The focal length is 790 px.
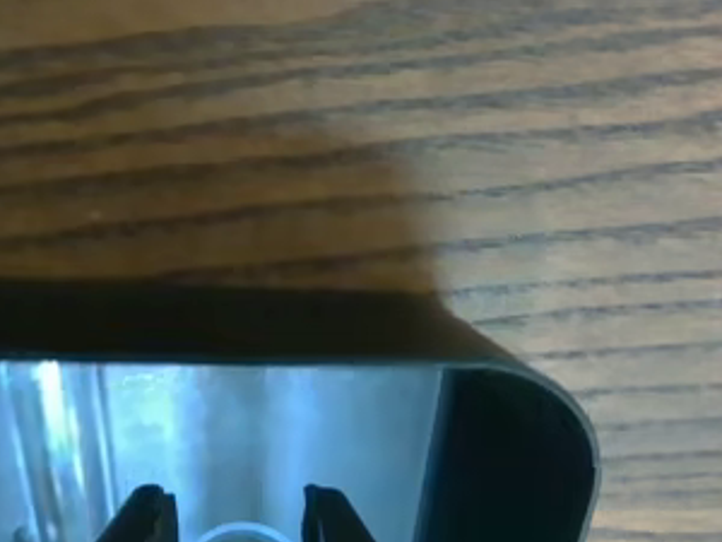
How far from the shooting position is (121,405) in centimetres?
14.8

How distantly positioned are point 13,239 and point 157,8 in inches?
1.88

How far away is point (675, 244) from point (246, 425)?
0.090 m

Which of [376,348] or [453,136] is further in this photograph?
[453,136]

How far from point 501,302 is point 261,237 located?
4.9 centimetres

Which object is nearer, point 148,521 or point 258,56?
point 148,521

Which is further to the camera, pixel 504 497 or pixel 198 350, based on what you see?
pixel 504 497

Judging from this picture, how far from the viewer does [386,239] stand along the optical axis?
0.149m

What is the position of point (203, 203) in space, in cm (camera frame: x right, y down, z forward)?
(-2.8, -1.2, 13.9)

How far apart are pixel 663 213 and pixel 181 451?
104mm

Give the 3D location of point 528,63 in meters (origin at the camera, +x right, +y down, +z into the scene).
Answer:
(0.028, -0.036, 0.144)

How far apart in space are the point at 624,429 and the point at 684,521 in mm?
31

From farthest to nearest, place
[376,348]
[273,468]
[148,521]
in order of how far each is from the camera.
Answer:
[273,468] → [376,348] → [148,521]

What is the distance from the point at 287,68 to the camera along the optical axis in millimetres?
135

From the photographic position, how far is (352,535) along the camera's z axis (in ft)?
0.281

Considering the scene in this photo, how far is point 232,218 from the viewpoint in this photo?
0.464ft

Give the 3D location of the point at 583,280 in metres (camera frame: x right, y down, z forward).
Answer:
(0.042, 0.002, 0.161)

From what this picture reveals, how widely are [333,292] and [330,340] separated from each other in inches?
1.44

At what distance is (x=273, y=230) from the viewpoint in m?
0.144

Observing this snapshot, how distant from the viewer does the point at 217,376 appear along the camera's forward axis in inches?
5.90

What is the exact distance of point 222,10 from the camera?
0.130m

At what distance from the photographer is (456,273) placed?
155 mm

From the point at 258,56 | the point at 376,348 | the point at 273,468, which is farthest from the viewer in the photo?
the point at 273,468
